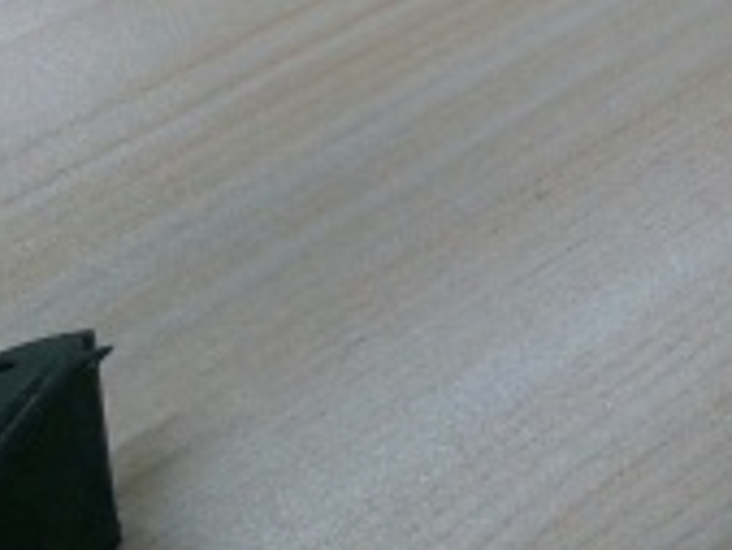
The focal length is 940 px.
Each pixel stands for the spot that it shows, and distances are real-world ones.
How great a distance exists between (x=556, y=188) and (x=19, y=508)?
0.080m

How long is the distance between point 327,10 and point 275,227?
39 millimetres

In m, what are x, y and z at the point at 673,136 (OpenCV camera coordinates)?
(0.042, -0.019, 0.127)

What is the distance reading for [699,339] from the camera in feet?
0.364

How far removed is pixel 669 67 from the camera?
133 millimetres

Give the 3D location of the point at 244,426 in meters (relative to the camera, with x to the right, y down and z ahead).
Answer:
(-0.014, 0.017, 0.107)

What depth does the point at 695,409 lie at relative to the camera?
10.6 centimetres

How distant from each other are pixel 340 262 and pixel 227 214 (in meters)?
0.016

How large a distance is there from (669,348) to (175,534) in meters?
0.061

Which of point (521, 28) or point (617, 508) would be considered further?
point (521, 28)

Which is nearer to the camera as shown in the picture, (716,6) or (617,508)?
(617,508)

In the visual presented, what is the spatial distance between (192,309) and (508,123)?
1.95 inches

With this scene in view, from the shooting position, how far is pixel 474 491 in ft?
0.336

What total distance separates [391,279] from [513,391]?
21mm

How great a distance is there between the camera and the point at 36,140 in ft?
0.426

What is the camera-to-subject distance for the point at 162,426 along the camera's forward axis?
10.8 cm

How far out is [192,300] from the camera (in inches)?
4.57

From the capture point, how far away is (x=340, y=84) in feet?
0.438

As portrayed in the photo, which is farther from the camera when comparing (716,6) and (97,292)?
(716,6)

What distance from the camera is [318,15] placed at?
14.1 centimetres

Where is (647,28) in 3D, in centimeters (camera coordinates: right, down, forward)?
(4.2, -3.6, 13.7)
